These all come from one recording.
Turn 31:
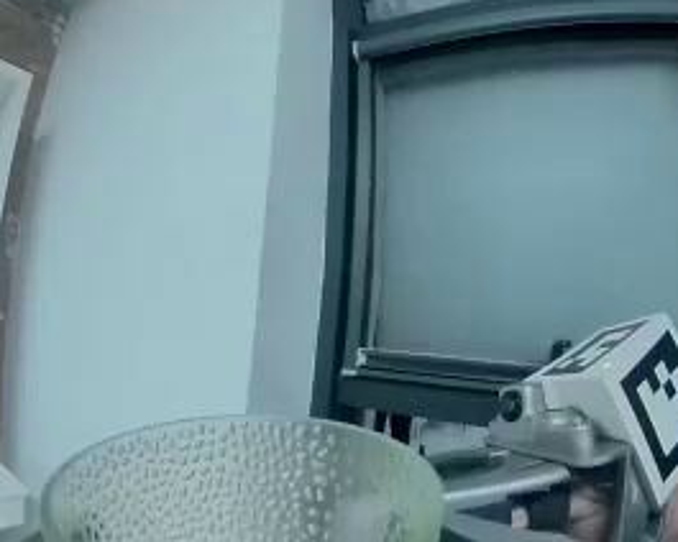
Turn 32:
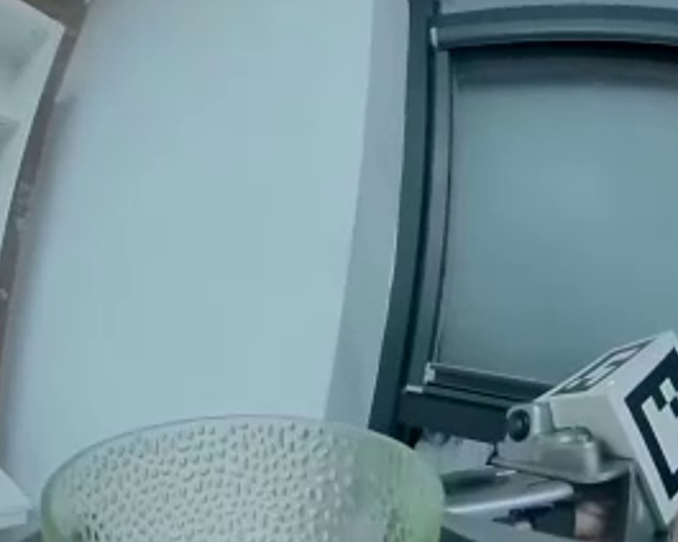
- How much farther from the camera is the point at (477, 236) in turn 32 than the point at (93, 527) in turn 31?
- 30.4 inches
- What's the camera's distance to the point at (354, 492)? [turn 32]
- 3.4 inches
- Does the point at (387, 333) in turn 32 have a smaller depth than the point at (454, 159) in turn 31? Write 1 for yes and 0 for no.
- 1
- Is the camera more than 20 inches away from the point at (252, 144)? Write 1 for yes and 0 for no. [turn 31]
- 1
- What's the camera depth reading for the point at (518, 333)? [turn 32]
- 30.0 inches
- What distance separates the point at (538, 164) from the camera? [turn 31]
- 33.0 inches
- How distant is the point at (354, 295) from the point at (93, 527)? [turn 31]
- 30.9 inches
